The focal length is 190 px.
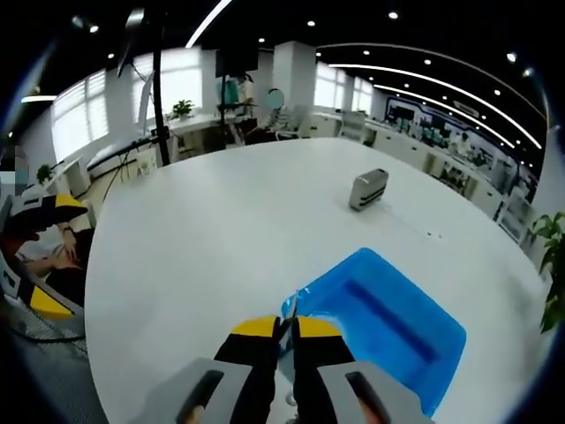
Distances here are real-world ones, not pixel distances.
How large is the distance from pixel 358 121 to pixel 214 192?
2765 millimetres

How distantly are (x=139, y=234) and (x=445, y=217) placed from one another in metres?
0.709

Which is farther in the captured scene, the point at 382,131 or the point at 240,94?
the point at 382,131

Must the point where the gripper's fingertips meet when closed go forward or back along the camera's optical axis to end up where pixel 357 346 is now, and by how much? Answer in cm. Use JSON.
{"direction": "forward", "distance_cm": 2.7}

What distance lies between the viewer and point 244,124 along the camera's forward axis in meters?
2.125

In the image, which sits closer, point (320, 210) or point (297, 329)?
point (297, 329)

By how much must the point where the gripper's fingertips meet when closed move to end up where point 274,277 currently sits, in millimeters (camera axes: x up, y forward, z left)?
(0, 96, 16)

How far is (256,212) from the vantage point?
326 millimetres

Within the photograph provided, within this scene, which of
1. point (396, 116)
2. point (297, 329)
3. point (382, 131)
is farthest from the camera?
point (396, 116)

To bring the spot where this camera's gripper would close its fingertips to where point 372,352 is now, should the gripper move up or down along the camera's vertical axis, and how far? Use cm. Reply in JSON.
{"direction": "down", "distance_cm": 6.7}

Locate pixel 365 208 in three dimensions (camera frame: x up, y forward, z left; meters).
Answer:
(0.039, 0.354, -0.163)

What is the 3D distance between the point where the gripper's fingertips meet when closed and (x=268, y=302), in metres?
0.075

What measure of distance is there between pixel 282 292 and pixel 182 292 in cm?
12.1

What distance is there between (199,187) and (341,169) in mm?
405

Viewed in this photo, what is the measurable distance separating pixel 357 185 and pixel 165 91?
4388 millimetres

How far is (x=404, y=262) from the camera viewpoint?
0.247 meters

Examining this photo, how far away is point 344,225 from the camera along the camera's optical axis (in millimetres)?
311

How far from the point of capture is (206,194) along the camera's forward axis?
1.205 feet

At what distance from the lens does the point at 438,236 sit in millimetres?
305

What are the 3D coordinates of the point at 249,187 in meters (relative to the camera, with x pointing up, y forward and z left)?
(0.086, 0.398, 0.077)

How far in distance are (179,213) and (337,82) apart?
613.5 cm

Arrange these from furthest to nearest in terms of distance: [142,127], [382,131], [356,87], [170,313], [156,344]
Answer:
[356,87] → [382,131] → [142,127] → [170,313] → [156,344]

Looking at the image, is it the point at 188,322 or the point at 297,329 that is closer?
the point at 297,329

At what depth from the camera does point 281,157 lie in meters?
0.577

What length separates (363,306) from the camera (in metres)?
0.190

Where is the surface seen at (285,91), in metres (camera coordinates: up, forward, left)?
(2.906, 3.235, -0.019)

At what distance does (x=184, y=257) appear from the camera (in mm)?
233
